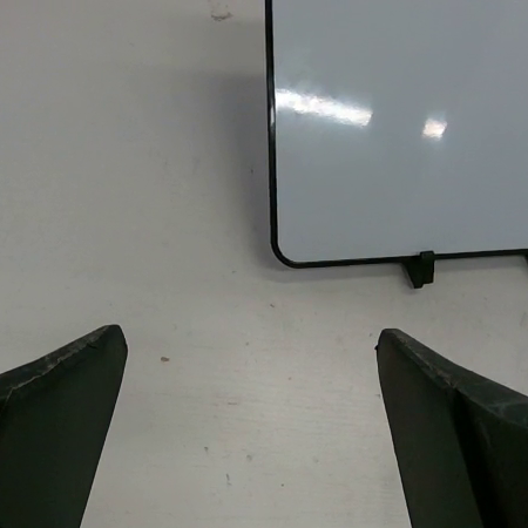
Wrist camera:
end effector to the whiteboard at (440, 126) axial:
27.7 centimeters
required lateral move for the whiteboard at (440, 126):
Right
